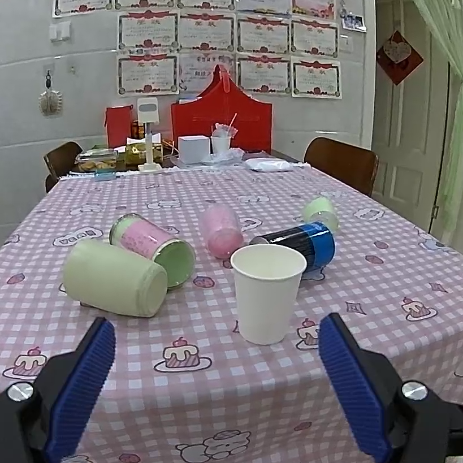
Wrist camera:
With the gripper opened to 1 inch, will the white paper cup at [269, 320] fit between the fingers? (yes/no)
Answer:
No.
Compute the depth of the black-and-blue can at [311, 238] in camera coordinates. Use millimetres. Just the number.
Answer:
456
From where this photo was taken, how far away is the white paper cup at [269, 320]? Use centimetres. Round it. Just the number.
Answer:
33
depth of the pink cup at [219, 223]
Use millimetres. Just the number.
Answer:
523
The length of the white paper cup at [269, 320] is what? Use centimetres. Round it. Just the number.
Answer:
10
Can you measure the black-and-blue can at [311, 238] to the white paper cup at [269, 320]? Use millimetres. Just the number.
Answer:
165
